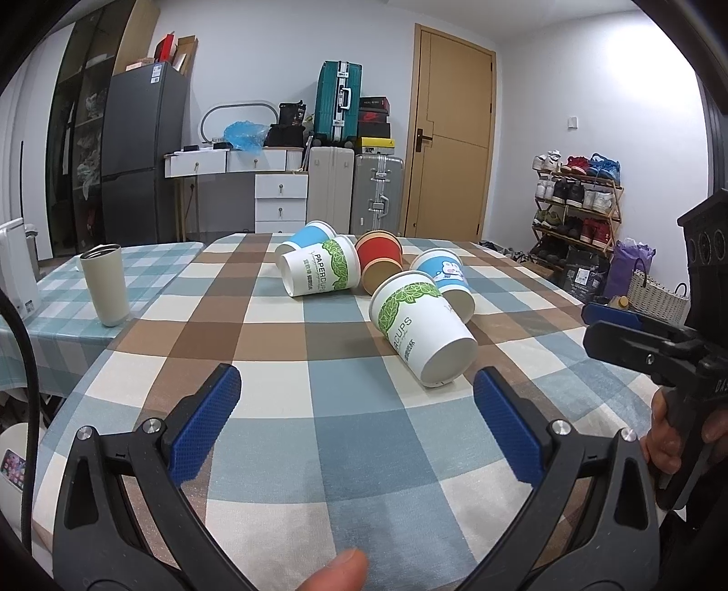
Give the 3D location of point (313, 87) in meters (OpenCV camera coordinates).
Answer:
(-0.407, -1.798, 2.002)

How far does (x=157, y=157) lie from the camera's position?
150.0 centimetres

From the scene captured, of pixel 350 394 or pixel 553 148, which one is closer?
pixel 350 394

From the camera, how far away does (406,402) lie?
21.4 centimetres

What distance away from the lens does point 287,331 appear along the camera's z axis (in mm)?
297

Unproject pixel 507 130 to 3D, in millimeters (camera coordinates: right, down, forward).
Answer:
(1736, -1853, 2553)

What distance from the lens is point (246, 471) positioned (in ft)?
0.459

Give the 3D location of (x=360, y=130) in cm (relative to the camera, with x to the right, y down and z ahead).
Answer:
(0.9, -120.7, 189.3)

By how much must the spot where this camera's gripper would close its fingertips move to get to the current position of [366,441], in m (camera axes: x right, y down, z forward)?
(0.005, 0.072, 0.045)

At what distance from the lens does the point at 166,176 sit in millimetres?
1625

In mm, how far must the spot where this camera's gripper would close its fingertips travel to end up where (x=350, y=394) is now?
103

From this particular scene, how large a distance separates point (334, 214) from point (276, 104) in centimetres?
121.0

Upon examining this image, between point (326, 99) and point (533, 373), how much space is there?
208.3 centimetres

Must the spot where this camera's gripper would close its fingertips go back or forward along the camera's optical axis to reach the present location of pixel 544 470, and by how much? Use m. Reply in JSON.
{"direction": "back", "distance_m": 0.079}

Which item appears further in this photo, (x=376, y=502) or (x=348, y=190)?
(x=348, y=190)

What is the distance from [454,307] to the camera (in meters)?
0.306

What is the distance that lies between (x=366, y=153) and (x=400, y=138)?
79.4 centimetres

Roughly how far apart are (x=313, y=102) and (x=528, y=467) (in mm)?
2661

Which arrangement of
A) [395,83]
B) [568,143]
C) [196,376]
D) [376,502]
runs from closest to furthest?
[376,502] → [196,376] → [568,143] → [395,83]

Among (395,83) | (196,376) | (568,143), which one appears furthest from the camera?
(395,83)

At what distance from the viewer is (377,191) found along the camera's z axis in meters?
1.894

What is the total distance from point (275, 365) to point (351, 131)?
1.972 m

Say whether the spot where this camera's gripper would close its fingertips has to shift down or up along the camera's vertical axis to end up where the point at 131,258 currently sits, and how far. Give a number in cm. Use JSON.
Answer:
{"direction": "up", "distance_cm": 14.4}

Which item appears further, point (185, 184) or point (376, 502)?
point (185, 184)

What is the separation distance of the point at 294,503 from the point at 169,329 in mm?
249

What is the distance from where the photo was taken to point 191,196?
2077mm

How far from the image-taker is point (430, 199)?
273.5 centimetres
